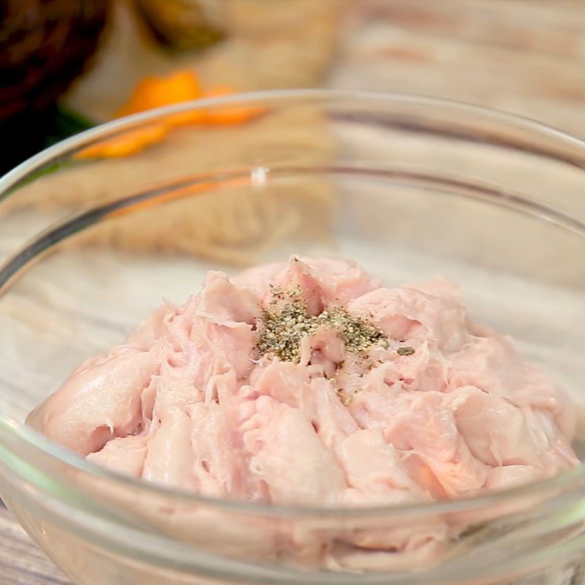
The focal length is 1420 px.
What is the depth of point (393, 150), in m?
0.48
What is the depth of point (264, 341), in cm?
36.9
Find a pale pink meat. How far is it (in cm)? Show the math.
Position in the image: (318, 403)
Endpoints: (33, 412), (572, 416)
Size in the image = sqrt((572 - 33)**2 + (416 - 412)**2) = 539 px
Real size ~ 13.5 cm
Distance = focal length * real size / size in the image = 1420 * 13.5 / 539 = 35.6 cm
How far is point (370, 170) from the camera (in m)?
0.48
